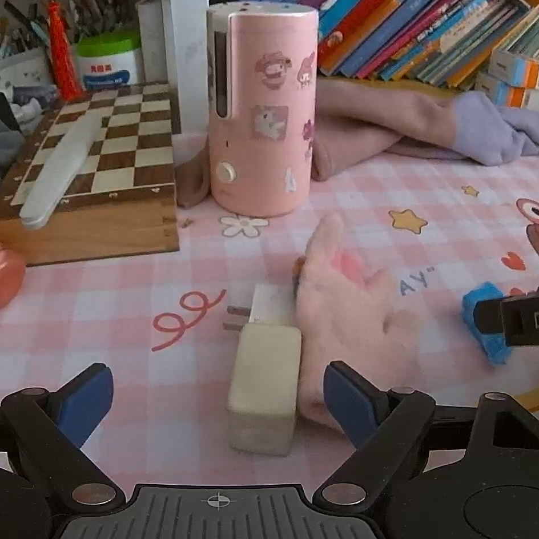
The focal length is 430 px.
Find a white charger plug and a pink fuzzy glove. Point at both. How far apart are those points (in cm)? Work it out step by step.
White charger plug: pixel (265, 381), depth ≈ 18.1 cm
Pink fuzzy glove: pixel (345, 306), depth ≈ 21.8 cm
Difference in the image plane ≈ 5.4 cm
Depth difference = 21.8 - 18.1 = 3.7 cm
Straight-line distance = sqrt(difference in the image plane^2 + depth difference^2) = sqrt(5.4^2 + 3.7^2) = 6.5 cm
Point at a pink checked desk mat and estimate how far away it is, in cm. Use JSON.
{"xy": [116, 284], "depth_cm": 28.5}
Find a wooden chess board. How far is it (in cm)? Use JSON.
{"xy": [99, 158], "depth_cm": 33.1}
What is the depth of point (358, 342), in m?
0.206
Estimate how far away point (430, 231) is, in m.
0.323
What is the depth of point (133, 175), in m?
0.306
